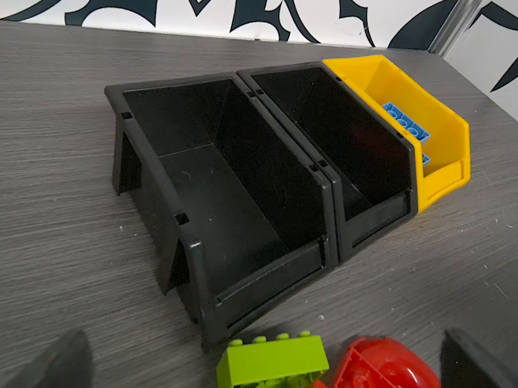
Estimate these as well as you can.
As viewed by the camera, the gripper fingers sit, relative to the yellow bin at (371, 75), on the left.
The side of the image the black bin at (228, 189) must move toward to reach the yellow bin at (371, 75) is the right.
Sliding the black bin at (228, 189) over to the yellow bin at (371, 75) would move it in the image in this vertical direction: up.
